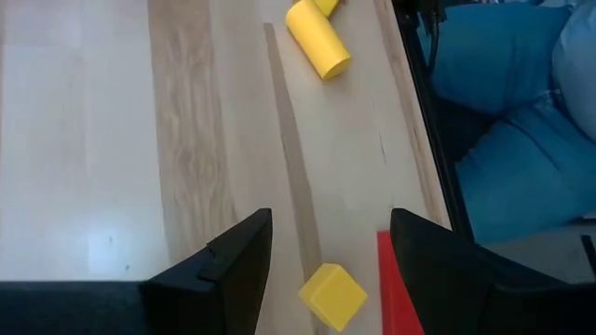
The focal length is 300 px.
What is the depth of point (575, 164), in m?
0.570
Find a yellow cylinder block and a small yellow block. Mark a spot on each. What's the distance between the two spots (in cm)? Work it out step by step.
Yellow cylinder block: pixel (317, 40), depth ≈ 23.8 cm
Small yellow block: pixel (332, 297), depth ≈ 18.8 cm
Gap in the image plane ≈ 18.2 cm
Depth gap = 23.8 - 18.8 = 5.0 cm
Total distance = sqrt(gap in the image plane^2 + depth gap^2) = sqrt(18.2^2 + 5.0^2) = 18.9 cm
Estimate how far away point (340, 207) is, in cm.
23.8
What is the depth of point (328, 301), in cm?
18.7
